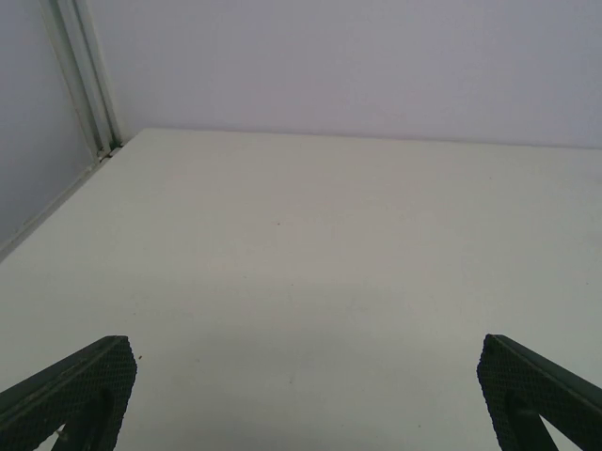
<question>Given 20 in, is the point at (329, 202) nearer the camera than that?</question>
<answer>yes</answer>
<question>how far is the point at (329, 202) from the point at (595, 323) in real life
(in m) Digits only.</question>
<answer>0.215</answer>
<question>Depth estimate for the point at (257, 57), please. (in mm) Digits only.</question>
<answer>427</answer>
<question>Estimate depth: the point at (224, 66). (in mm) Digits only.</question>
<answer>435</answer>
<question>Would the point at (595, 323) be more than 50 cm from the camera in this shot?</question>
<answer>no</answer>
